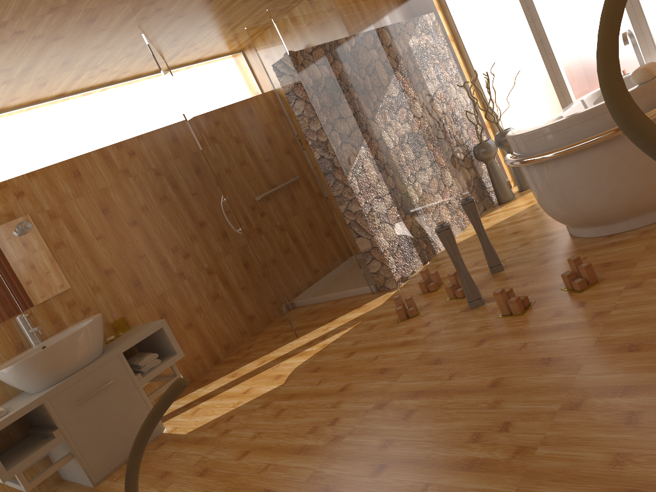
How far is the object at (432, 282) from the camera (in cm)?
355.2
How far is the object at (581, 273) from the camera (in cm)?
261.0
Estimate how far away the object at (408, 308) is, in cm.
329.0
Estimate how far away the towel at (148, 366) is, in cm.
351.6
